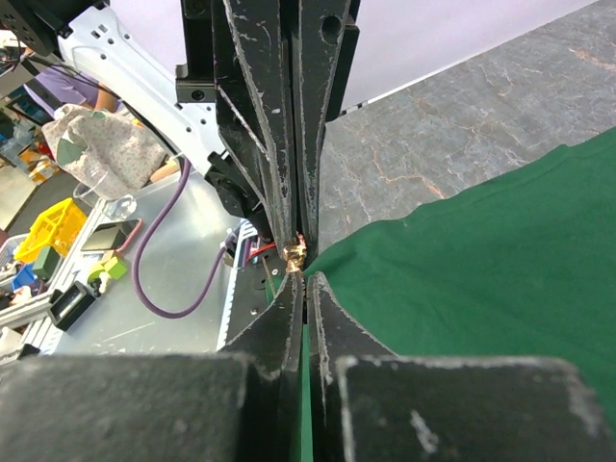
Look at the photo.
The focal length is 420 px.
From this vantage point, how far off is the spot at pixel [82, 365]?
Approx. 34 millimeters.
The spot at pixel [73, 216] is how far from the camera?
Approx. 2801 millimeters.
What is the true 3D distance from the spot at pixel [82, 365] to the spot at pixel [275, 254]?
Approx. 512 millimeters.
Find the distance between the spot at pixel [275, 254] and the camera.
Approx. 545 millimeters.
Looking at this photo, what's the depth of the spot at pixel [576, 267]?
Approx. 346 millimeters.
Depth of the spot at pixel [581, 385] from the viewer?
Approx. 33 millimeters.
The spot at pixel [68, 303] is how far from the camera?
Approx. 692 millimeters.
